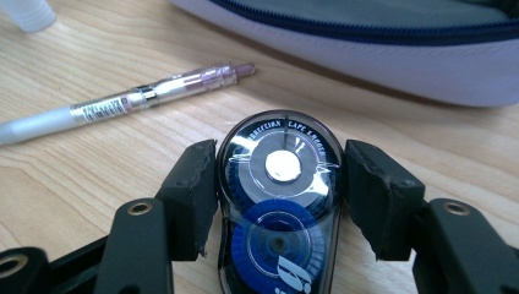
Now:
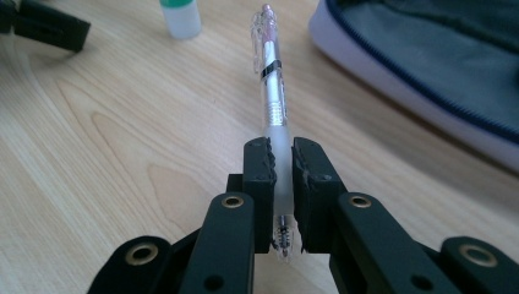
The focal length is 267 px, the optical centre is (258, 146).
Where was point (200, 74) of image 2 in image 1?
[48, 63]
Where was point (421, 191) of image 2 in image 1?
hidden
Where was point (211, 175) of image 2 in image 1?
[43, 163]
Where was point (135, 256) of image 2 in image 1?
on the gripper
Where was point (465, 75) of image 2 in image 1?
[315, 11]
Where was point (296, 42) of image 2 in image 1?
[154, 12]
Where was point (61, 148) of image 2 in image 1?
out of view
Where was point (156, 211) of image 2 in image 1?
out of view
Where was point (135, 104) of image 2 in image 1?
out of view
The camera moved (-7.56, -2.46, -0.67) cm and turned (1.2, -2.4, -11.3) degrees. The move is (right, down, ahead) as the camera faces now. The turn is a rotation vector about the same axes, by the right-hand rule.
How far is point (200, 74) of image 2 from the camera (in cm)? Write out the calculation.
Match in image 1: (48, 63)
Lens distortion: small
With the camera's turn undone = (48, 63) rotated by (-1.2, 2.4, 11.3) degrees = (86, 35)
Disparity in x = 86 - 200 = -114 px
Pixels from centre = 86 - 258 = -172 px
Depth = (focal length * move right - pixels from centre * move ahead) / disparity = (267 * (-7.56) - (-172) * (-0.67)) / (-114) = (-2018.52 - 115.24) / (-114) = -2133.76 / (-114) = 18.7 cm
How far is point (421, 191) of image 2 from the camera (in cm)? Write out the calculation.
Match in image 1: hidden, so can't triangulate
Depth: about 13.4 cm
